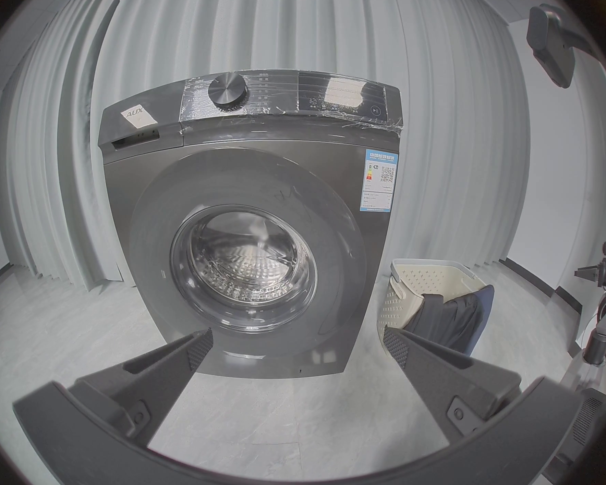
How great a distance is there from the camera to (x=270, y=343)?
0.406m

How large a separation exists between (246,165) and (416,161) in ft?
3.263

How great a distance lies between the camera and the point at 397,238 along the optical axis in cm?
104.4

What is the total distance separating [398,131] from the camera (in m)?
0.258

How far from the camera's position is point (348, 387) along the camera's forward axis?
518 millimetres

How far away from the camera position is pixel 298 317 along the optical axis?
381 mm

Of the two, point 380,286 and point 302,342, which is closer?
point 302,342

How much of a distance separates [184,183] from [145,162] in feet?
0.324

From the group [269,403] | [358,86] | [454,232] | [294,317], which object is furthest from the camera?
[454,232]

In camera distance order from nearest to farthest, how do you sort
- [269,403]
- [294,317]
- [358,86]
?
[358,86], [294,317], [269,403]

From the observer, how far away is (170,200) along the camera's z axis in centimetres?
25.9

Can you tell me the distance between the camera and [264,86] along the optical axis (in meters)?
0.215

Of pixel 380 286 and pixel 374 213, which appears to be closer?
pixel 374 213

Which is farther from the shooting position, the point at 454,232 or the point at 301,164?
the point at 454,232

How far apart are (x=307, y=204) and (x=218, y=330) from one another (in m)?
0.384

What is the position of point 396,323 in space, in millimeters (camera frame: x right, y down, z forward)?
(346, 296, 583)

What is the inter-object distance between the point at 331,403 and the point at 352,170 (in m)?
0.683

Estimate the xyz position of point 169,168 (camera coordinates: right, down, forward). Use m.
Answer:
(-0.221, -0.125, 0.238)

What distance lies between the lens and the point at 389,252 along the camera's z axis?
3.602 feet

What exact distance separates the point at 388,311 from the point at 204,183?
74.9 cm

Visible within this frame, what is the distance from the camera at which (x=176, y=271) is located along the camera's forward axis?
13.05 inches

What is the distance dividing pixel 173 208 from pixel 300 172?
0.228 meters

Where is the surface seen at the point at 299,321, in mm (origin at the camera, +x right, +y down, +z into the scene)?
(-7, 177, 380)
